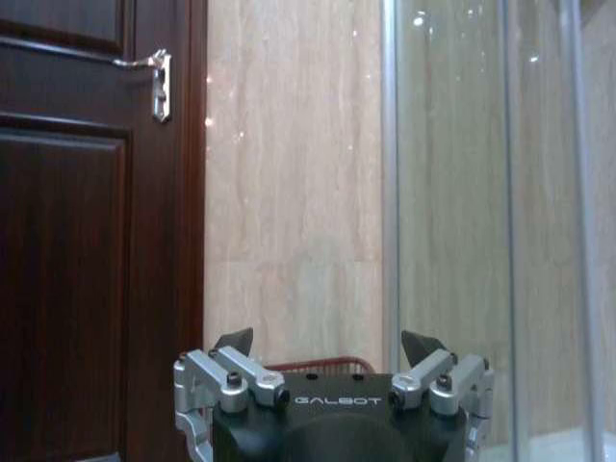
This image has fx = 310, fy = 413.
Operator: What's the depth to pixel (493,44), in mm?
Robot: 615
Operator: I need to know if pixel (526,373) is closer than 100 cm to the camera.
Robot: yes
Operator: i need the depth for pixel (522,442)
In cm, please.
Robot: 54.0
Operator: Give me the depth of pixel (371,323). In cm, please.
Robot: 88.9
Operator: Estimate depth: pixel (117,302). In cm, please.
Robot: 79.8
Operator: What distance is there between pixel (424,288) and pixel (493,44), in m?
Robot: 0.508
